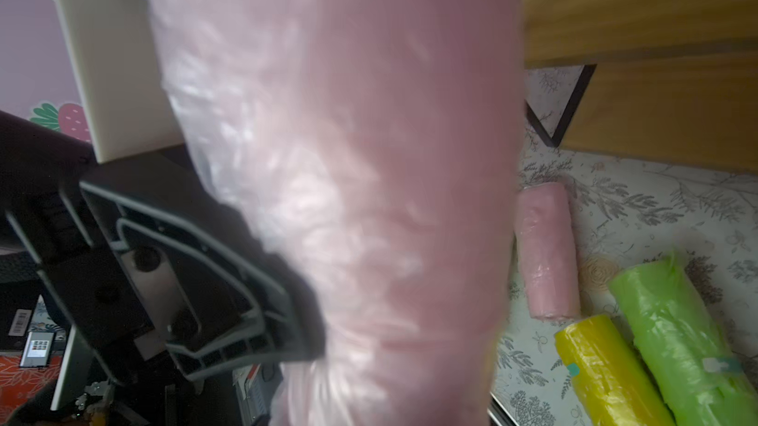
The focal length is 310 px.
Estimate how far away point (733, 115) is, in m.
0.284
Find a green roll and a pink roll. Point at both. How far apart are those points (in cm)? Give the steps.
Green roll: at (710, 397), depth ≈ 23.2 cm
Pink roll: at (543, 230), depth ≈ 34.3 cm
Difference in the image plane ≈ 14.0 cm
Depth difference = 34.3 - 23.2 = 11.1 cm
Distance = √(difference in the image plane² + depth difference²) = √(14.0² + 11.1²) = 17.9 cm
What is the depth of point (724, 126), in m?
0.287
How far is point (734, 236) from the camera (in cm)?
27.4
